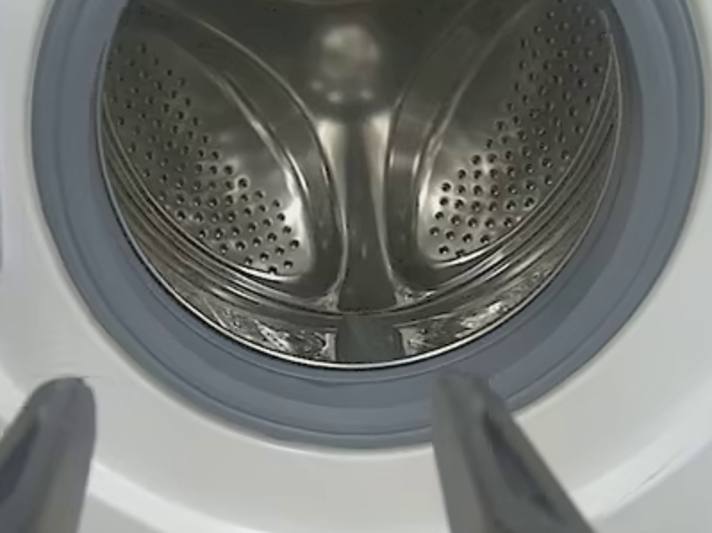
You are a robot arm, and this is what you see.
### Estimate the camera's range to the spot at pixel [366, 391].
Around 521 millimetres.

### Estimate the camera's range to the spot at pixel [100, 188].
Around 445 millimetres.

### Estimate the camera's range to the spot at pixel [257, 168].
Around 787 millimetres.

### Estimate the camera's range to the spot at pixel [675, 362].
Around 483 millimetres.

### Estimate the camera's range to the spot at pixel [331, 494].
Around 516 millimetres.

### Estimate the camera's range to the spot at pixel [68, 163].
Around 428 millimetres.

